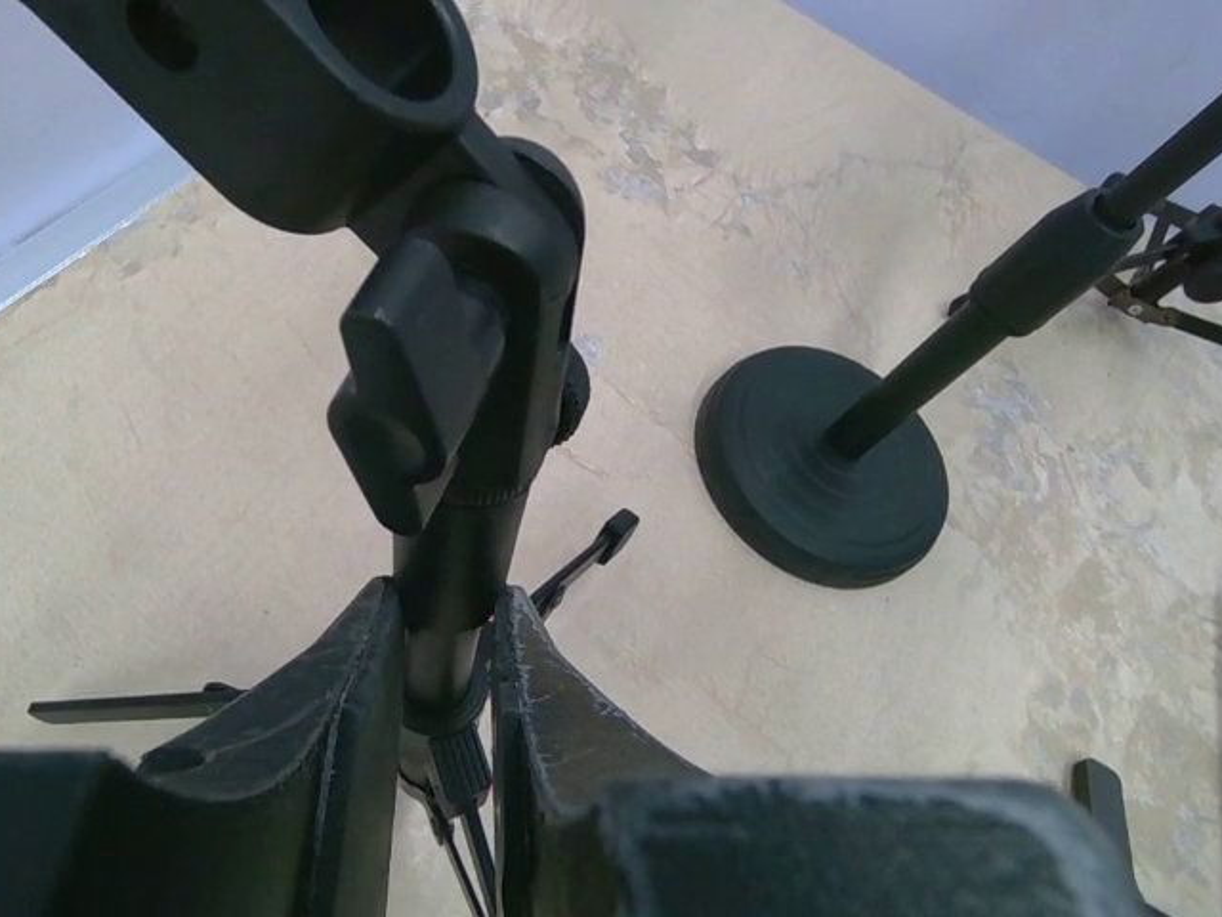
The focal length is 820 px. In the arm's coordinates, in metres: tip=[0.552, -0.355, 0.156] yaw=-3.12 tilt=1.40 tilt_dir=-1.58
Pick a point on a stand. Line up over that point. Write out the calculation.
Stand: at (816, 447)
Where the gripper would land: (449, 600)
Offset right in the picture: about 0.164 m
Offset up in the picture: about 0.124 m
Picture right, in the arm's axes = (cos(yaw), sin(yaw)) = (cos(-3.12), sin(-3.12)) = (-1.000, -0.022)
Picture up, in the arm's axes = (-sin(yaw), cos(yaw)) = (0.022, -1.000)
Move = offset right * picture right + offset up * picture up = 0.164 * (-1.000, -0.022) + 0.124 * (0.022, -1.000) = (-0.161, -0.128) m
Target = tip + move = (0.552, -0.355) + (-0.161, -0.128) = (0.391, -0.483) m
Length of the move = sqrt((-0.161)^2 + (-0.128)^2) = 0.206 m
Already lined up (within 0.02 m)? 0.206 >= 0.02, so no
